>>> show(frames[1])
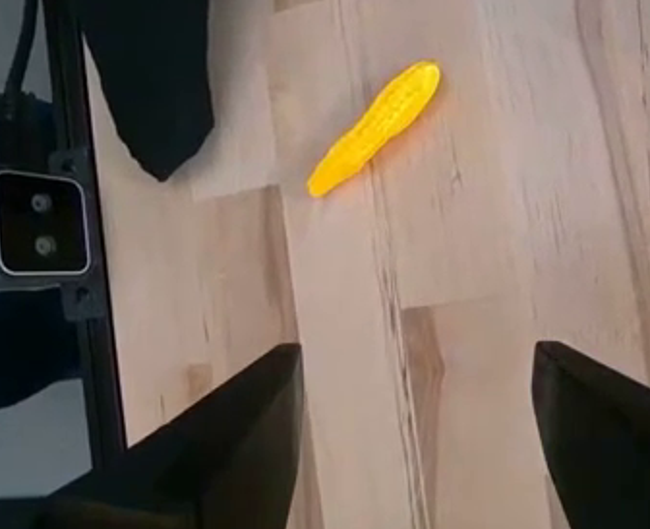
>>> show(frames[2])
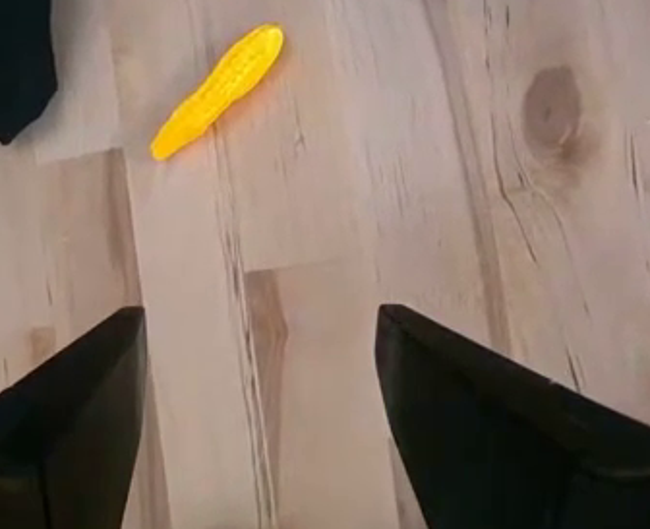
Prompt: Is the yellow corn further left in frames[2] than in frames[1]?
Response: yes

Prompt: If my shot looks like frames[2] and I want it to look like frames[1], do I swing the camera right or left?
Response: left

